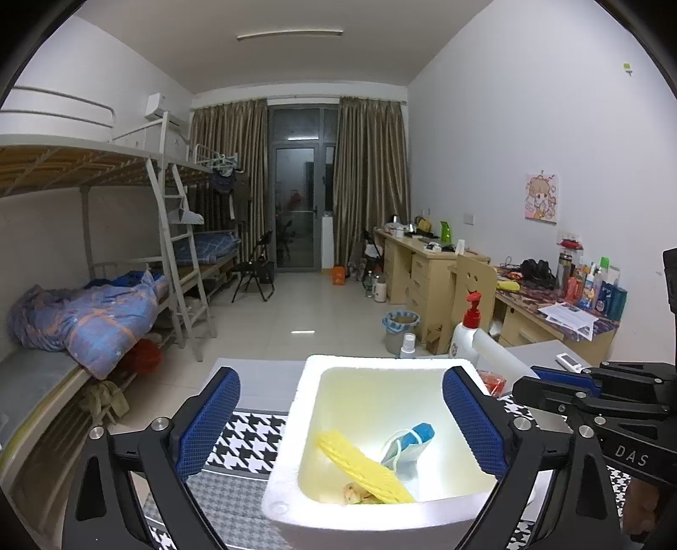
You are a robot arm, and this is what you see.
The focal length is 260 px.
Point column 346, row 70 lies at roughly 105.9 in from the camera.
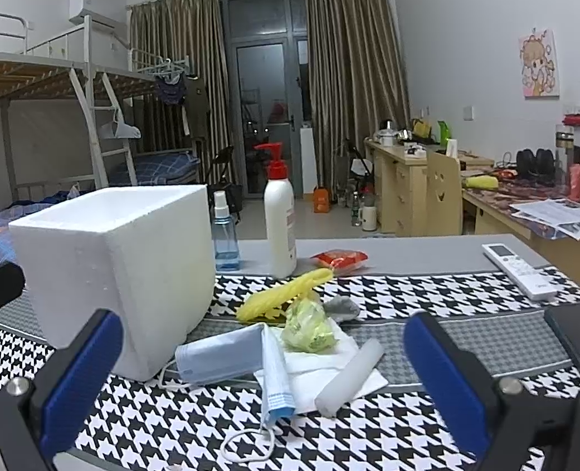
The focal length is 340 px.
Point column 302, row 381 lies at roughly 11.2 in from the camera.
